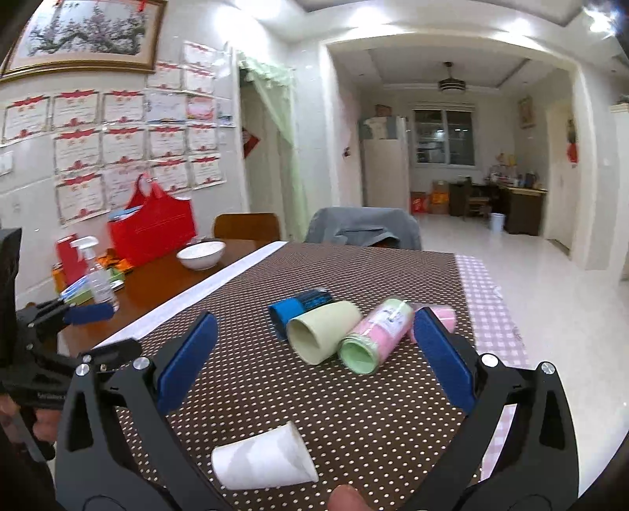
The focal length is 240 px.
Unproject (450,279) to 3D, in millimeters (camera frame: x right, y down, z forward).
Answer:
(344, 87, 543)

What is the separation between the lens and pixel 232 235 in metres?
1.229

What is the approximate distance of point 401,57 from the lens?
262.6 centimetres

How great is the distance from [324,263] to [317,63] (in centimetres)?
247.7

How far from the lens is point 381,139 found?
356.7 centimetres

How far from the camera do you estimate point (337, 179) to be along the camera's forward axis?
2.541 meters

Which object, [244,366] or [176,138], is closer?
[244,366]

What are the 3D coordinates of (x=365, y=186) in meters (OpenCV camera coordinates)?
(0.844, -0.986, 3.952)

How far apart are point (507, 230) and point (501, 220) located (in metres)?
0.217

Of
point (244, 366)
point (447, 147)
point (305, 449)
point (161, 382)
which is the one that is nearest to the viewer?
point (161, 382)

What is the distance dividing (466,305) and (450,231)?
3.256 meters

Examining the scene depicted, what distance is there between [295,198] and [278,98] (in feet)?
3.580

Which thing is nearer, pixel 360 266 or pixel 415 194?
pixel 360 266

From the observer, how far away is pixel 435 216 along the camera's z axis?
4098mm

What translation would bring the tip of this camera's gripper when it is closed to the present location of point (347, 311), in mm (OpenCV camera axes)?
(51, 69, 246)

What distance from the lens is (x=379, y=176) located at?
149.03 inches

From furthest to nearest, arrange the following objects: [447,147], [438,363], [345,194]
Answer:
[447,147] → [345,194] → [438,363]

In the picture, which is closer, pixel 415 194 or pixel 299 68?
pixel 299 68

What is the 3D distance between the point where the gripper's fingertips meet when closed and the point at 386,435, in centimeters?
21.9

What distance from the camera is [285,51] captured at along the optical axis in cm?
205.4

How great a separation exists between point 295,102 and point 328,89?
402mm

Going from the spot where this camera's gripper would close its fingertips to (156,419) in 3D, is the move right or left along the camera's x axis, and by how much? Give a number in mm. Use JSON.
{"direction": "left", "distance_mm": 44}

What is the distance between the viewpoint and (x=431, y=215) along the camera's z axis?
4196 mm

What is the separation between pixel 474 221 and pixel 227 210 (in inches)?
158.51

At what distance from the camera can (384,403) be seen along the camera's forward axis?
0.258m

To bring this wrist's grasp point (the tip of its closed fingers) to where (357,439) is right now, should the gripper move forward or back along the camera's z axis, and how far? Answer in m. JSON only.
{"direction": "forward", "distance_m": 0.082}

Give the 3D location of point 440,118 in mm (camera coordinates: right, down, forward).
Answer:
(2499, -2525, 3898)
